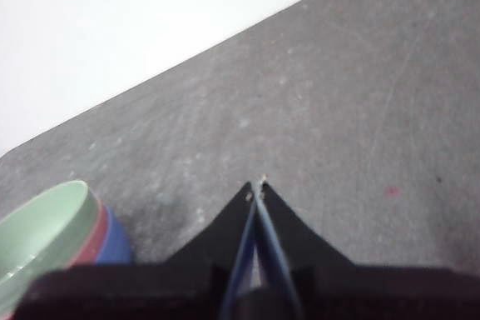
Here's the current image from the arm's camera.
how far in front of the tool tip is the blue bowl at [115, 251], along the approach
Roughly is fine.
16 cm more.
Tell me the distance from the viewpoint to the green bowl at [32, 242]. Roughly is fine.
It's 41 cm away.
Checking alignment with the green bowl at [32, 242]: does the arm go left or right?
For the green bowl at [32, 242], it's left.
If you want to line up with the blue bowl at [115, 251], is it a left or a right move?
For the blue bowl at [115, 251], it's left.
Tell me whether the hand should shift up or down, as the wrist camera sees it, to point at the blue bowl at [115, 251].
Down, in the camera frame.
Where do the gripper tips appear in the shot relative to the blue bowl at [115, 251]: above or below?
The gripper tips appear above the blue bowl at [115, 251] in the shot.
